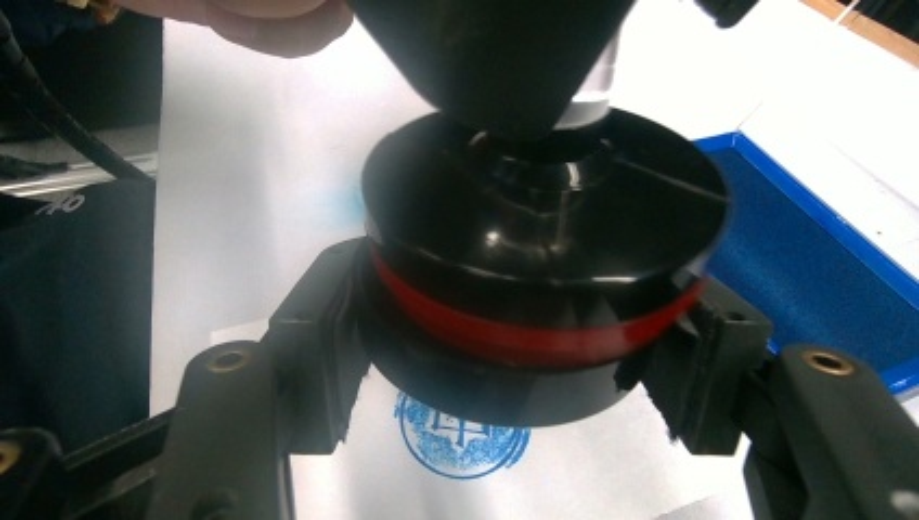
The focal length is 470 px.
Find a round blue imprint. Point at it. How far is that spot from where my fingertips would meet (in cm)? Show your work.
Where the fingertips would meet: at (496, 287), depth ≈ 11.2 cm
Round blue imprint: at (458, 447), depth ≈ 14.7 cm
Forward = object depth - fingertip depth = 14.7 - 11.2 = 3.5 cm
Right of the fingertips ≈ -0.9 cm
Down from the fingertips ≈ 5.2 cm
Distance = sqrt(forward^2 + right^2 + down^2) = sqrt(3.5^2 + (-0.9)^2 + 5.2^2) = 6.3 cm
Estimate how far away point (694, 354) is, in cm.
7.6
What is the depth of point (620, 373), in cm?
7.7
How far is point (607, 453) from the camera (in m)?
0.15
